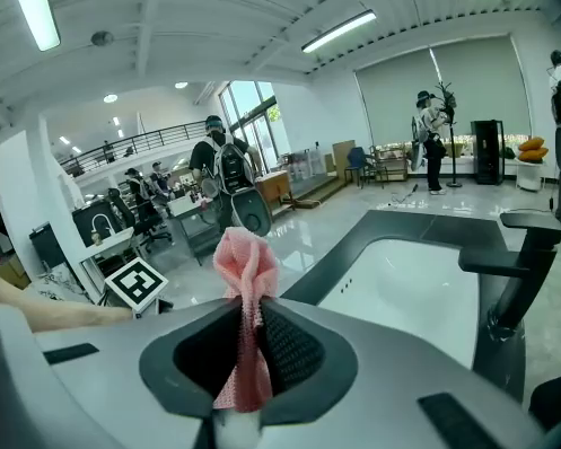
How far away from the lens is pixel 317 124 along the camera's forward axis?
4068 millimetres

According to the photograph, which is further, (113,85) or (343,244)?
(113,85)

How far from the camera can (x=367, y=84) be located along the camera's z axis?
116.09 inches

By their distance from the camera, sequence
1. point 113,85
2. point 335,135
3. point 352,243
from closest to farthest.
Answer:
point 352,243
point 113,85
point 335,135

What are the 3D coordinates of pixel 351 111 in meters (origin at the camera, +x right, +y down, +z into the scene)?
(1.752, -2.603, 3.445)

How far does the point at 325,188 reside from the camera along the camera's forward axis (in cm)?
367.2

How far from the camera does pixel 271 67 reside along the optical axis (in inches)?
107.99

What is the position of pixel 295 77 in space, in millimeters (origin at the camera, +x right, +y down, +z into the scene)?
(473, -3470, 3257)

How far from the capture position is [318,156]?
435.2 centimetres

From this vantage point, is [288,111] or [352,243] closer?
[352,243]

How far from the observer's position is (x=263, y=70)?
8.684 ft

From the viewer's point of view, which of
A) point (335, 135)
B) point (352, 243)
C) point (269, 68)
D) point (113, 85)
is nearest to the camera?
point (352, 243)

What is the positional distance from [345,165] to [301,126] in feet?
5.397

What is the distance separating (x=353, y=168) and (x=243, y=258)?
390.6cm

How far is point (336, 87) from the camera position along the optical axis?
334.1 cm

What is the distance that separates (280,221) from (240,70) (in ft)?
9.411

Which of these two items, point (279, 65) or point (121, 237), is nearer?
point (121, 237)

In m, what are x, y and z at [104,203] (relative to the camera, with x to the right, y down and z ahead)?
(-2.224, -0.235, 1.469)

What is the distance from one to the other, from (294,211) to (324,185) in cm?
116.4

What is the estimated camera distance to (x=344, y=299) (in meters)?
0.354

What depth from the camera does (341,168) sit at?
414.1 cm

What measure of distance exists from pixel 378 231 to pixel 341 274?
236 mm

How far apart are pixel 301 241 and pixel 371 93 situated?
12.011ft
